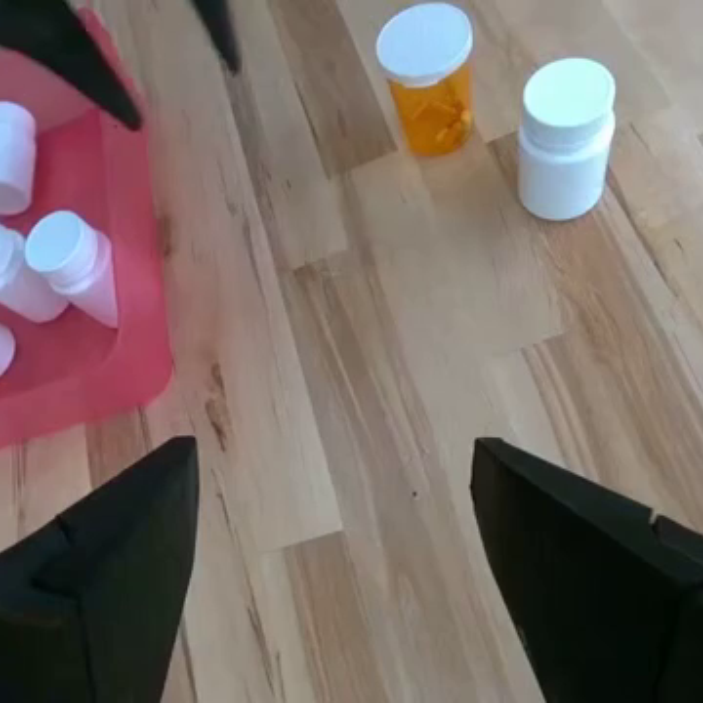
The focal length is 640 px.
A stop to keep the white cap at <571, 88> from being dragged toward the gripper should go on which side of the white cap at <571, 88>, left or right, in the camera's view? left
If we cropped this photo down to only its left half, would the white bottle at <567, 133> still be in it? no
